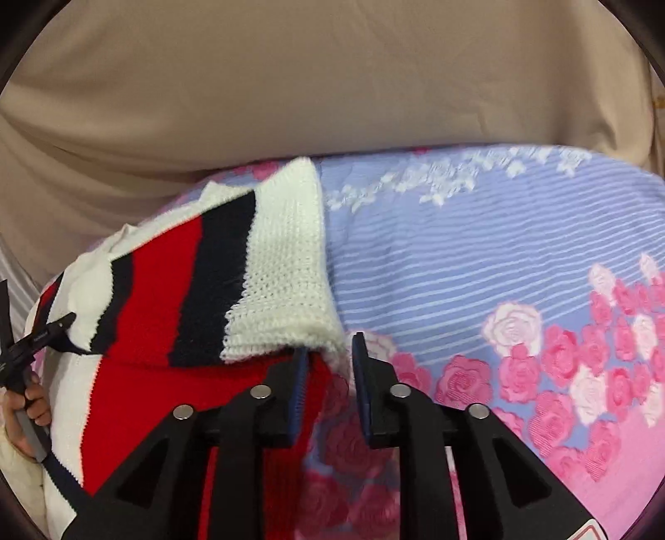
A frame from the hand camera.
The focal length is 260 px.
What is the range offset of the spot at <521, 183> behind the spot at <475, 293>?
2.7 centimeters.
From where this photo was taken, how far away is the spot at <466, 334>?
12.2 centimeters.
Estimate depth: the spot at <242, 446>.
5.2 centimeters.
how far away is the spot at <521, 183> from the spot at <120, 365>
35.0 centimeters.
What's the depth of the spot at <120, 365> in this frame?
13.5 centimeters.
